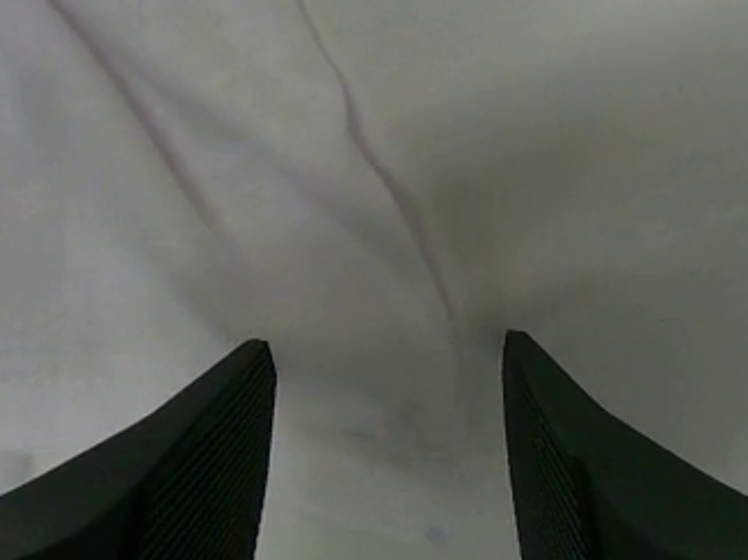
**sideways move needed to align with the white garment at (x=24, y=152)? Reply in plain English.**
To line the gripper up with the white garment at (x=24, y=152), it needs to move 6.9 cm left.

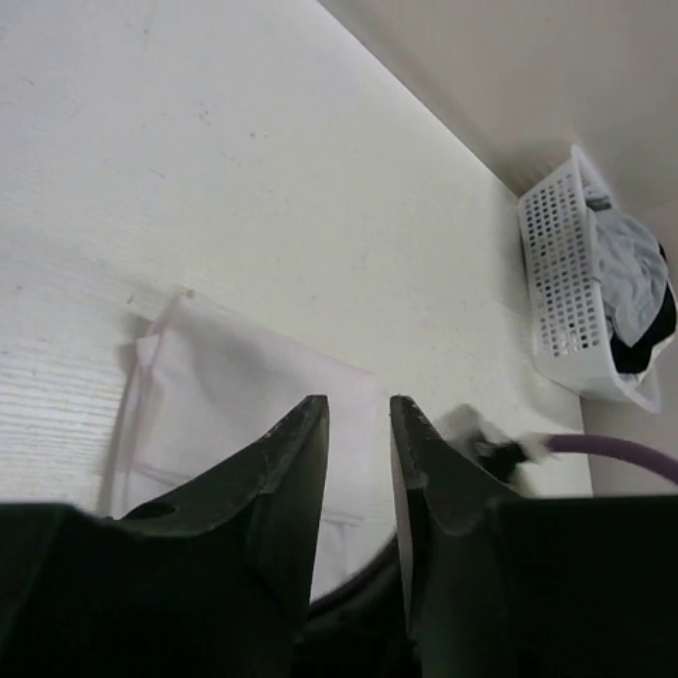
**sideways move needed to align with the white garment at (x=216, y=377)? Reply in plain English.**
To line the gripper up with the white garment at (x=216, y=377), it needs to move 9.0 cm left.

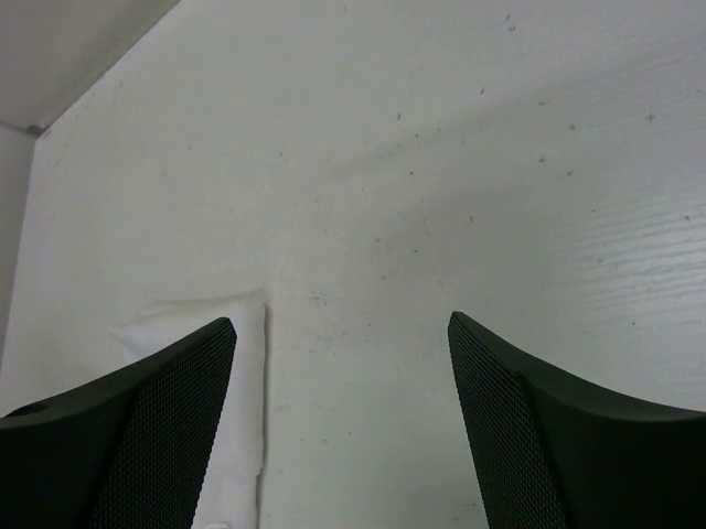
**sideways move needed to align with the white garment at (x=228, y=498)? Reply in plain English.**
To line the gripper up with the white garment at (x=228, y=498), it needs to move 8.0 cm left.

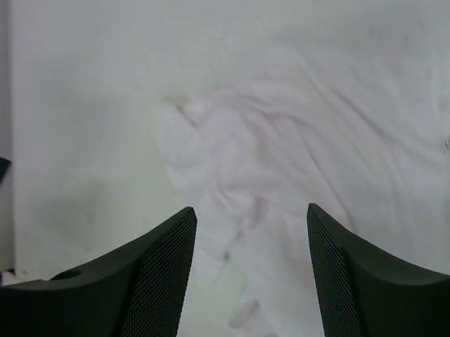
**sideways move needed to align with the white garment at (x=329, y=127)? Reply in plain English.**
To line the gripper up with the white garment at (x=329, y=127), it needs to move 5.8 cm right.

